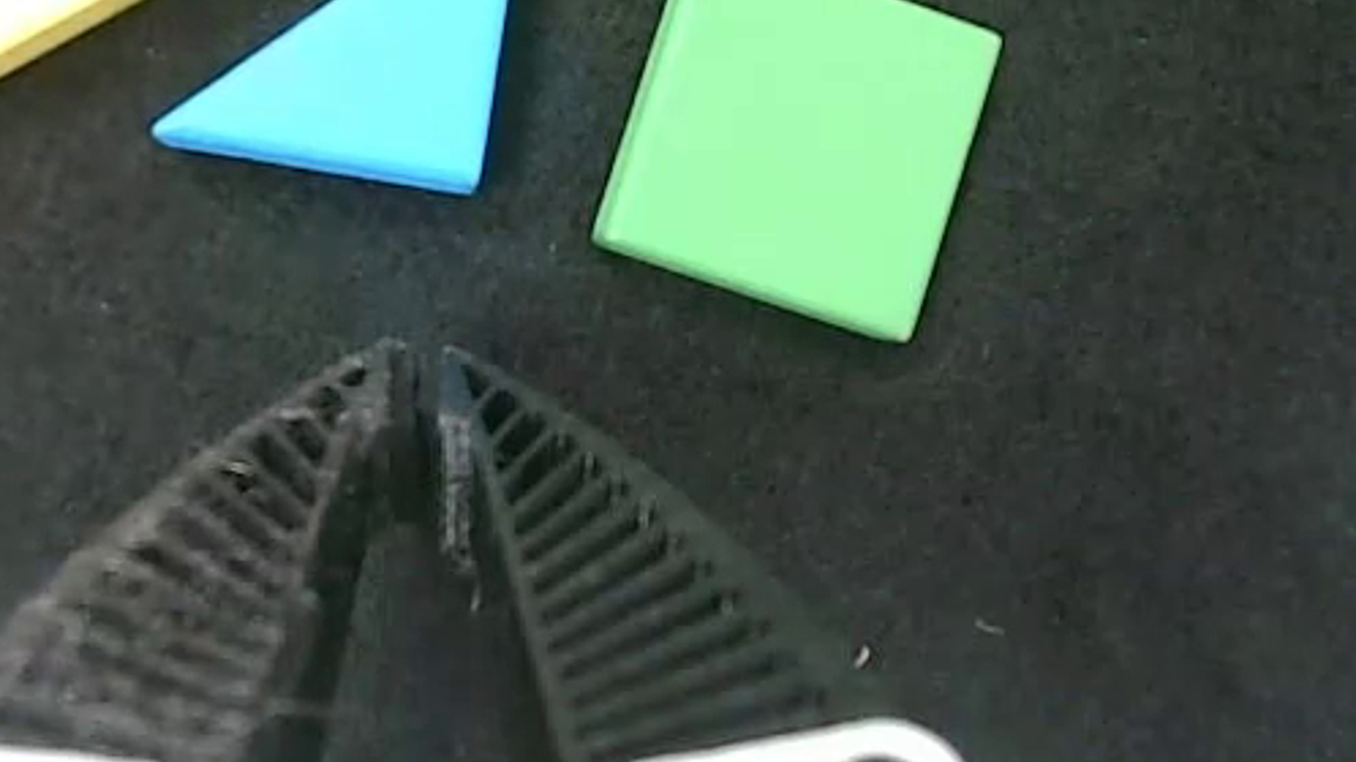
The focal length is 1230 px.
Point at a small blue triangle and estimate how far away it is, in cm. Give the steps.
Position in the image: (371, 91)
Opposite edges: (334, 0), (466, 191)
Apparent size = sqrt((466 - 334)^2 + (191 - 0)^2) = 232 px
Physical size: about 2.4 cm
Depth = focal length * physical size / apparent size = 1230 * 2.4 / 232 = 12.7 cm
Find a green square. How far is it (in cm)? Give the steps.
Position in the image: (807, 99)
Opposite edges: (639, 85), (953, 186)
Apparent size = sqrt((953 - 639)^2 + (186 - 85)^2) = 330 px
Physical size: about 3.5 cm
Depth = focal length * physical size / apparent size = 1230 * 3.5 / 330 = 13.0 cm
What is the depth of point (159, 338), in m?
0.131
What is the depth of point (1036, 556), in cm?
13.8
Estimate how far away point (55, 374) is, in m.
0.130
